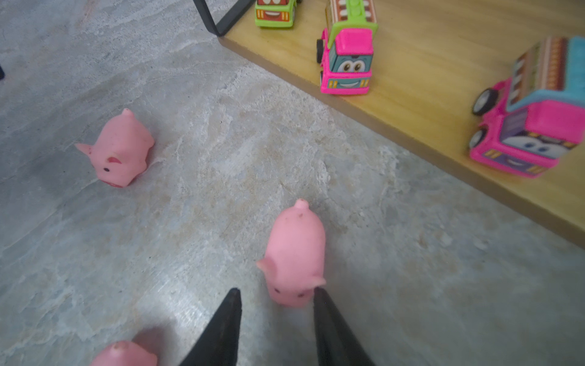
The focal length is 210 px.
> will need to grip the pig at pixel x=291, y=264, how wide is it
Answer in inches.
1.1 in
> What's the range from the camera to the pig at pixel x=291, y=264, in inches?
3.8 in
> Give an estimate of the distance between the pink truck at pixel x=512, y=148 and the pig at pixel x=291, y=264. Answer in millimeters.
114 mm
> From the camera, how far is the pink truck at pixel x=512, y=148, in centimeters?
9.4 cm
